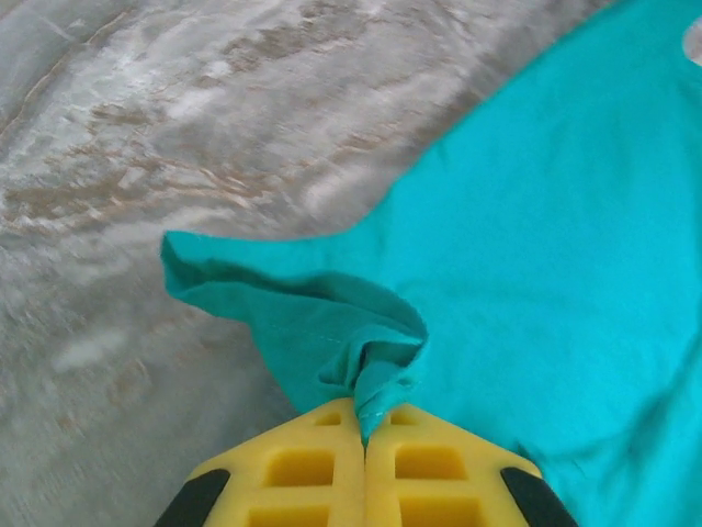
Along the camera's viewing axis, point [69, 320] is 212 millimeters out.
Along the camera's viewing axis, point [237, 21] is 295 millimeters out.
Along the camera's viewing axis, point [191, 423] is 210 millimeters out.
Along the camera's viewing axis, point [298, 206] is 261 millimeters out.
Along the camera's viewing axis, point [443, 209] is 275 millimeters out.
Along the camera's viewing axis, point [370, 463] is 65 millimeters out.
